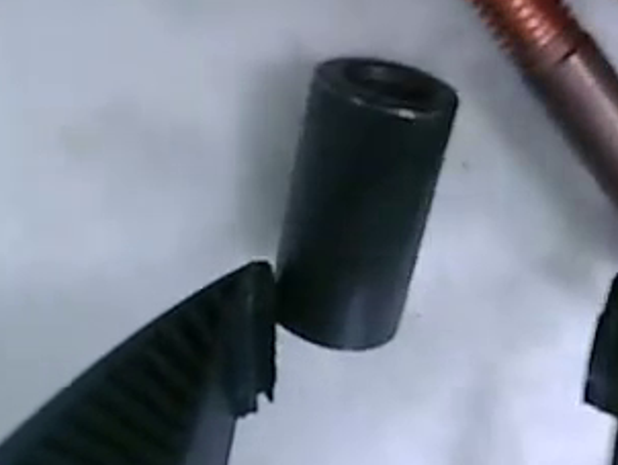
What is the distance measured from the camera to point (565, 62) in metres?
0.107

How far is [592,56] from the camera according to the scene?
0.107m

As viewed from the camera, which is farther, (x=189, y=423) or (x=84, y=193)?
(x=84, y=193)

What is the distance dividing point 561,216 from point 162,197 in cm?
5.6

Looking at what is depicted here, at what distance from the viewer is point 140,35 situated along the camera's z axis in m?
0.119

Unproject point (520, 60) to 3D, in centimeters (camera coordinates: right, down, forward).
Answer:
(2.6, -2.1, 10.9)

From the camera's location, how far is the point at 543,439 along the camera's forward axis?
0.473ft

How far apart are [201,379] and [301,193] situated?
0.089 ft

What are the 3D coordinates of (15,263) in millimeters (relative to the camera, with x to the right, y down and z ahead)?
(-42, 4, 134)

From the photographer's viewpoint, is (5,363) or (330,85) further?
(5,363)

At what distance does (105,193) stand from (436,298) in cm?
5.0

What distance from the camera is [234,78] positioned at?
0.121m

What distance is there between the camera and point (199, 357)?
0.369ft

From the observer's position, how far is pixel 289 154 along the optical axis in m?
0.126

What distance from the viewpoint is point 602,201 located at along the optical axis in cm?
12.8

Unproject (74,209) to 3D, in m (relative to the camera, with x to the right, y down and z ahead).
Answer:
(-0.032, -0.003, 0.130)

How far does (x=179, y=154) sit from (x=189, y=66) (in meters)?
0.012

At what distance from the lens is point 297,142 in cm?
12.6
